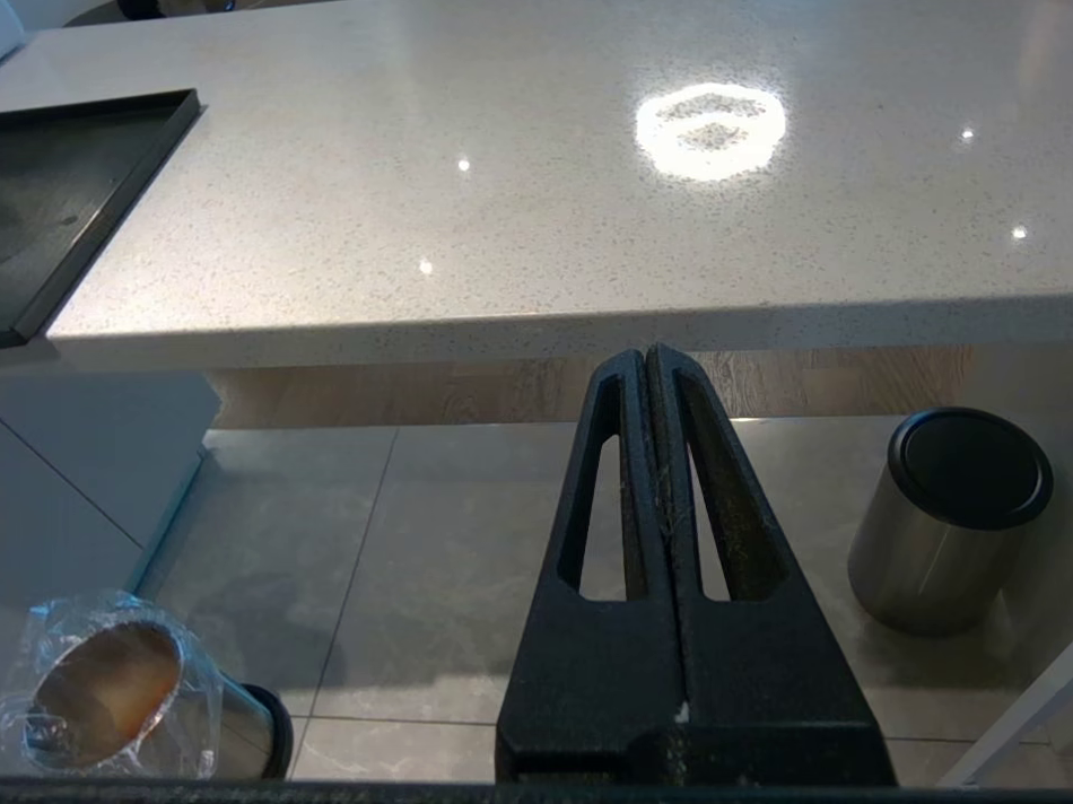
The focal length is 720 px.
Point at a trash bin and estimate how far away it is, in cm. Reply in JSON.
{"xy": [964, 486], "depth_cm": 93.7}
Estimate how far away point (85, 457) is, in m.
1.117
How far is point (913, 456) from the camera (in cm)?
97.4
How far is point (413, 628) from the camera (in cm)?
119.6
